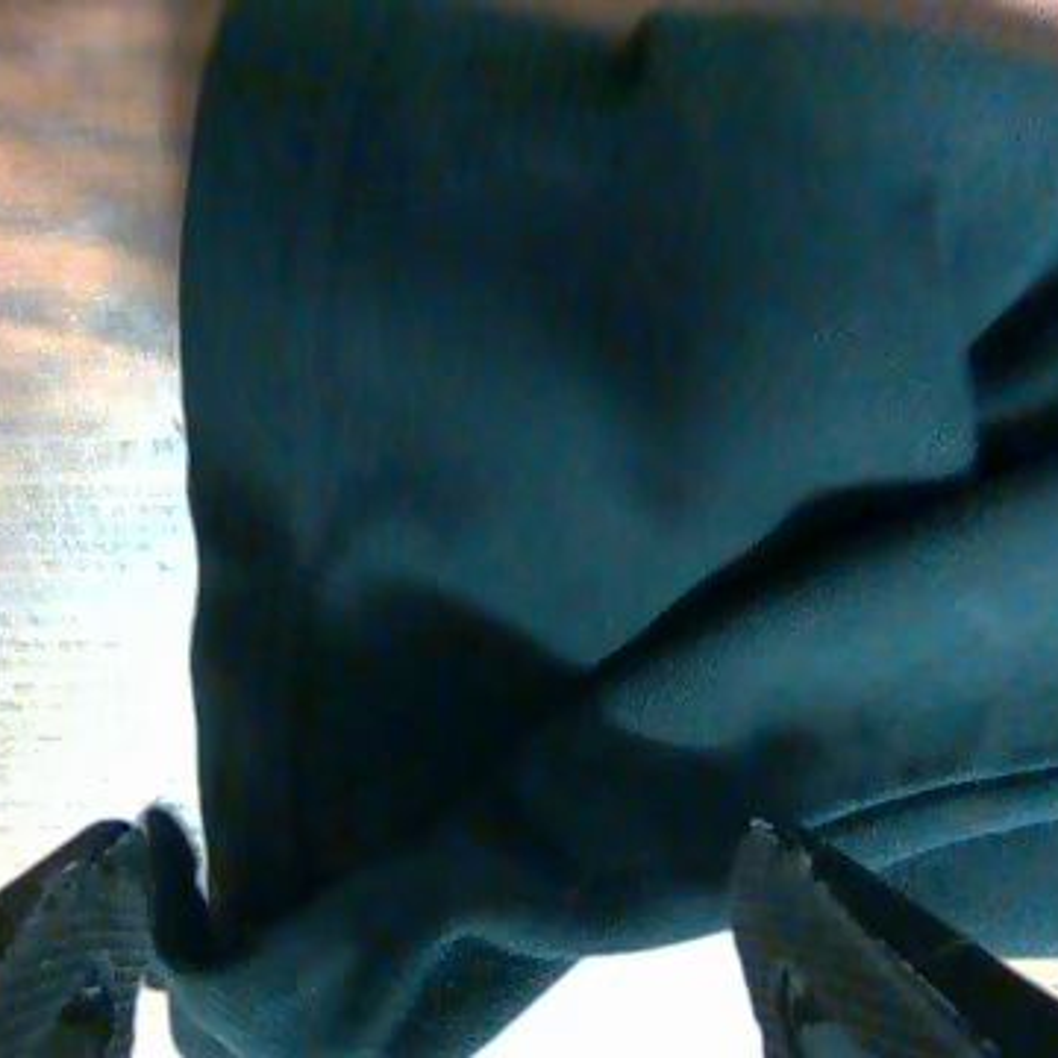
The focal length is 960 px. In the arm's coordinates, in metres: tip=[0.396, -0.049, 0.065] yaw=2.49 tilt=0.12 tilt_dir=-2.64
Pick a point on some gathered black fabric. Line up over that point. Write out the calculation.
Gathered black fabric: pixel (780, 354)
Going straight down, the gripper lands at: (421, 601)
Offset right in the image ≈ 0.053 m
Offset up in the image ≈ 0.041 m
Image right, in the arm's axes = (cos(yaw), sin(yaw)) = (cos(2.49), sin(2.49)) = (-0.795, 0.606)
Image up, in the arm's axes = (-sin(yaw), cos(yaw)) = (-0.606, -0.795)
Move = offset right * image right + offset up * image up = 0.053 * (-0.795, 0.606) + 0.041 * (-0.606, -0.795) = (-0.067, 0.000) m
Goal = tip + move = (0.396, -0.049) + (-0.067, 0.000) = (0.329, -0.049) m
Distance to move = sqrt((-0.067)^2 + 0.000^2) = 0.067 m
Lined up already (within 0.02 m)? 0.067 >= 0.02, so no
